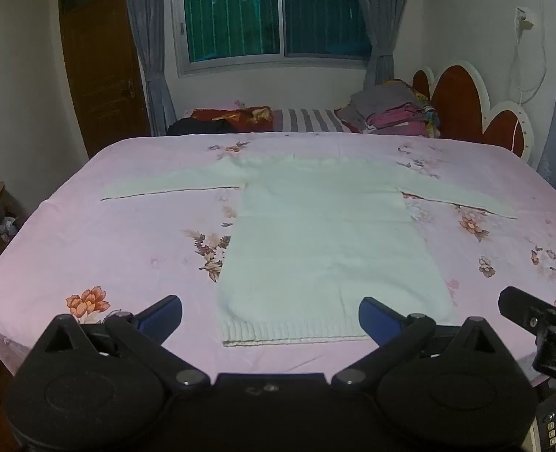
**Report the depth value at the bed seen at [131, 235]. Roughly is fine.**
50 cm or so.

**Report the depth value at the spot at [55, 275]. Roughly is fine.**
39 cm or so.

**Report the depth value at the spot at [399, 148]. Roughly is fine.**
82 cm or so.

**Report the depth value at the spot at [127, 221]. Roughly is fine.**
53 cm or so.

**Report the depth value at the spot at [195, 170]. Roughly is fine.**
70 cm or so.

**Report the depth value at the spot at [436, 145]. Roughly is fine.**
86 cm or so.

